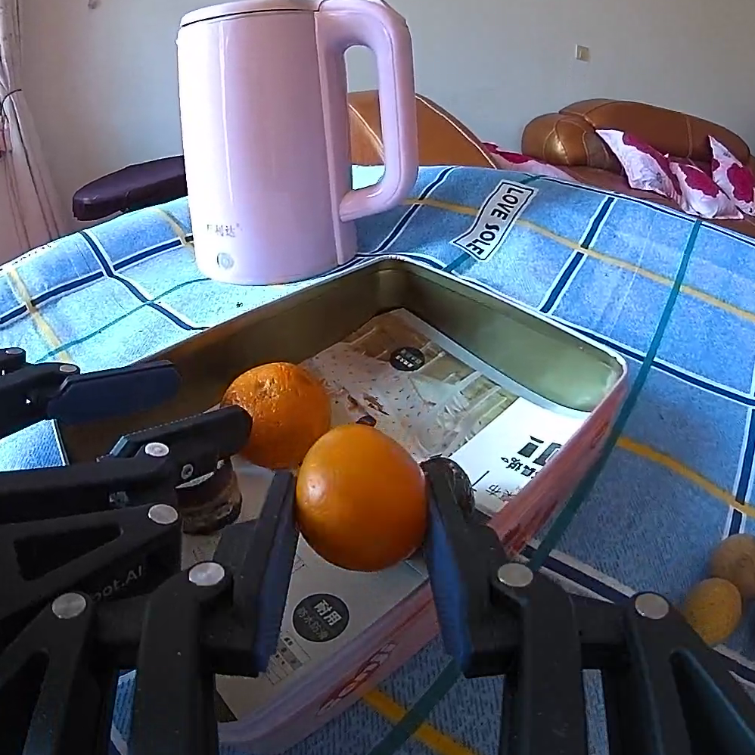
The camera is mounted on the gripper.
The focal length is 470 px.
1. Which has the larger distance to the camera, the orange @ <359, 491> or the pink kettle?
The pink kettle
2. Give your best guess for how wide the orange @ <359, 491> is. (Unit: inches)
1.2 inches
